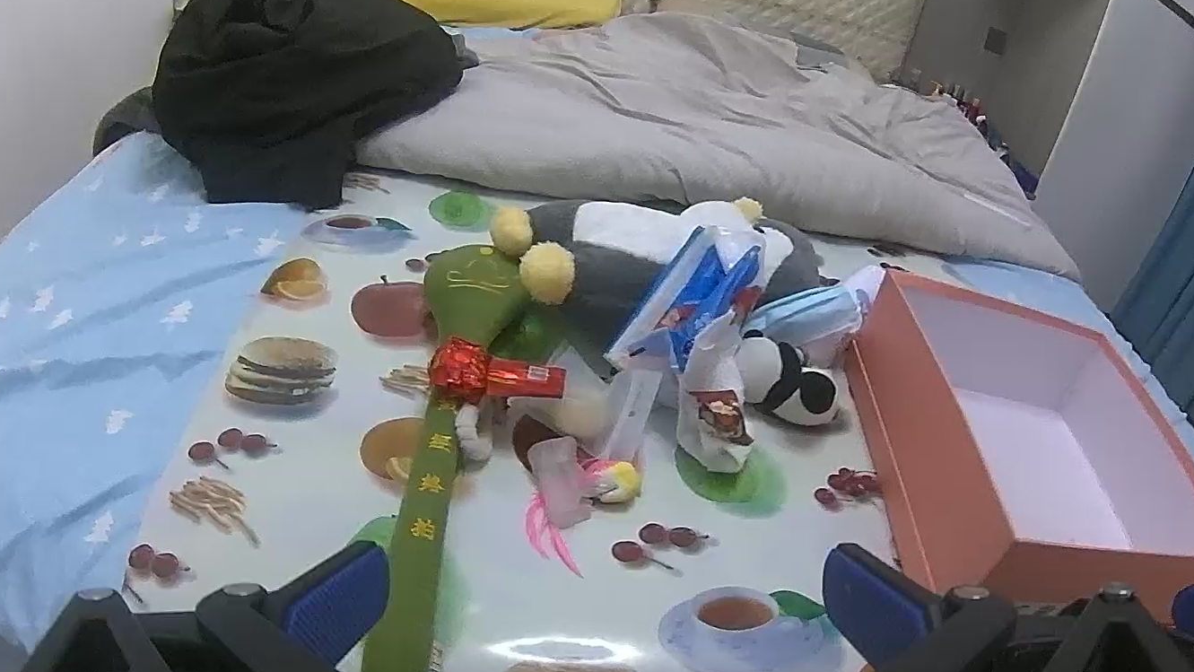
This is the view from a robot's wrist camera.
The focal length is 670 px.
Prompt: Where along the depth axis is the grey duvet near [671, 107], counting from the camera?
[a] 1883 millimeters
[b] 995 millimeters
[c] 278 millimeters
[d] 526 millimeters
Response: b

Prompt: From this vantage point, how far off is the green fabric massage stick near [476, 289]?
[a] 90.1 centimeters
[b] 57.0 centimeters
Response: b

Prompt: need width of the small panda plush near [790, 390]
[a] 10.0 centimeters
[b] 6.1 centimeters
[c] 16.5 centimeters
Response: b

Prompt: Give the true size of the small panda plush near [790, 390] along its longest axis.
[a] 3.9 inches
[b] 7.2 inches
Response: a

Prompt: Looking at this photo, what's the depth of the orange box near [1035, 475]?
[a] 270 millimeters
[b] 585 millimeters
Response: b

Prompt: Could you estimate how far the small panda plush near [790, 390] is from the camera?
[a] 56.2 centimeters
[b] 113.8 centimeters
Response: a

